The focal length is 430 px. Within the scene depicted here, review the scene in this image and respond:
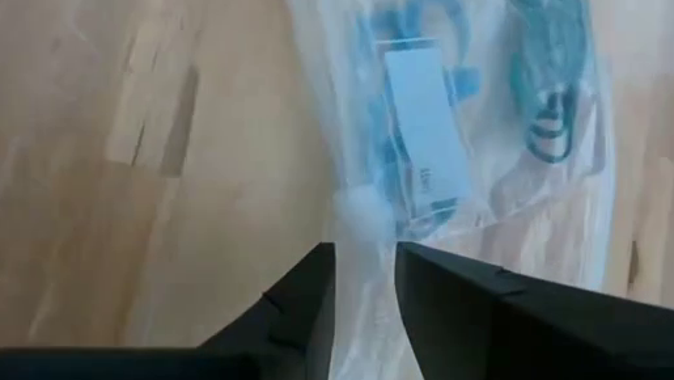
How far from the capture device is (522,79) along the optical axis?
0.179 metres

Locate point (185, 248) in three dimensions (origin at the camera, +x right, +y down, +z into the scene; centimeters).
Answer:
(-3.7, 1.4, 10.3)

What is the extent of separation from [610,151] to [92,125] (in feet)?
0.779

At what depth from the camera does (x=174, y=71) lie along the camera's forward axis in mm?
101

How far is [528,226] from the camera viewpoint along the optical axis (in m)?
0.183

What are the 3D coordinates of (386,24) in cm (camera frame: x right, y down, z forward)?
(1.6, -5.3, 13.7)

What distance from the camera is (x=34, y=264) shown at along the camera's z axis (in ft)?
0.280

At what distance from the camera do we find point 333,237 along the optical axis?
5.02 inches

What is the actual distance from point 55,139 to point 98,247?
0.025m

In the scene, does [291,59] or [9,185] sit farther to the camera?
[291,59]

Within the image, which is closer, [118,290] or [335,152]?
[118,290]

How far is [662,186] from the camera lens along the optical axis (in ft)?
0.860

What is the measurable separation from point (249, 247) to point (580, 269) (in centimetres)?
17.3

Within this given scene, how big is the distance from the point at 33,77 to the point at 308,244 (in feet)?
0.251

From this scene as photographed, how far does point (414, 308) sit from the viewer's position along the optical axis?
93 millimetres

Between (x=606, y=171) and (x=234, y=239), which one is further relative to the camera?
(x=606, y=171)

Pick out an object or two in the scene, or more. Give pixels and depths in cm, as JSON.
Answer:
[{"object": "white label", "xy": [428, 131], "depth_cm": 14.5}]

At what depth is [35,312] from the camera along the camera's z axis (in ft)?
0.281
